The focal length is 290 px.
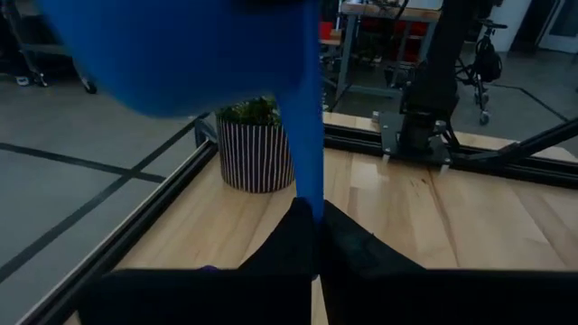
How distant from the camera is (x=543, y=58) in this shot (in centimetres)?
512.9

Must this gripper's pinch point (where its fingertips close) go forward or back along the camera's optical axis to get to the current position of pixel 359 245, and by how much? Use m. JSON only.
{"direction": "back", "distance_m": 0.040}

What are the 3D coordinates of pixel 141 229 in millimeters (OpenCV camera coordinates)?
(-187, 80, 363)

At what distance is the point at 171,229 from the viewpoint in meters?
0.375

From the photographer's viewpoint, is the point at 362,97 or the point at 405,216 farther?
the point at 362,97

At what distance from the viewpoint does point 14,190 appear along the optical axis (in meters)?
1.680

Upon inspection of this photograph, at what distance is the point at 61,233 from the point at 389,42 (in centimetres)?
348.7

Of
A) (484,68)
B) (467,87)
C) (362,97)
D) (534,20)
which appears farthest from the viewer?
(534,20)

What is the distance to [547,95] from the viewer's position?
3.467 meters

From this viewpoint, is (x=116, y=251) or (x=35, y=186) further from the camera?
(x=35, y=186)

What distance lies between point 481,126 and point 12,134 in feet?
13.223

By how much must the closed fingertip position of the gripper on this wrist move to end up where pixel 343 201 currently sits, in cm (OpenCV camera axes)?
(7.1, 3.7, 33.9)

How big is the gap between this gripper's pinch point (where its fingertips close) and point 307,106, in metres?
0.046

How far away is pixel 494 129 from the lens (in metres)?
2.769

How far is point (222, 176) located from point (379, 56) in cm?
349.6

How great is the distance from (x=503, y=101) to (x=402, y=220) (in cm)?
398.7

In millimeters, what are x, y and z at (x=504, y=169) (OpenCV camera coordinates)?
(394, 7, 535)

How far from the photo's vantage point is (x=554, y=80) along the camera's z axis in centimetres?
399.3

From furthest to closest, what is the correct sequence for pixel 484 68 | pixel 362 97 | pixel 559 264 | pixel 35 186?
pixel 484 68
pixel 362 97
pixel 35 186
pixel 559 264

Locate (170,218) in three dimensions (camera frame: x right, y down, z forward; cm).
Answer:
(-16.2, 7.1, 39.1)

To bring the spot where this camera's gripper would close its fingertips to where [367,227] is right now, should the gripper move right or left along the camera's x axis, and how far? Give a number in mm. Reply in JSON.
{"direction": "right", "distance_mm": 96}

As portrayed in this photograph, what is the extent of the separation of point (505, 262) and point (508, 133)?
297.7 cm

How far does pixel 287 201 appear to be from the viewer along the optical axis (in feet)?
1.439

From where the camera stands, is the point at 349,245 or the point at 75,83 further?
the point at 75,83

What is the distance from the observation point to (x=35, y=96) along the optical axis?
2799mm

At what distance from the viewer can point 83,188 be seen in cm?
173.4

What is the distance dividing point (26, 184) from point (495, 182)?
228.7 centimetres
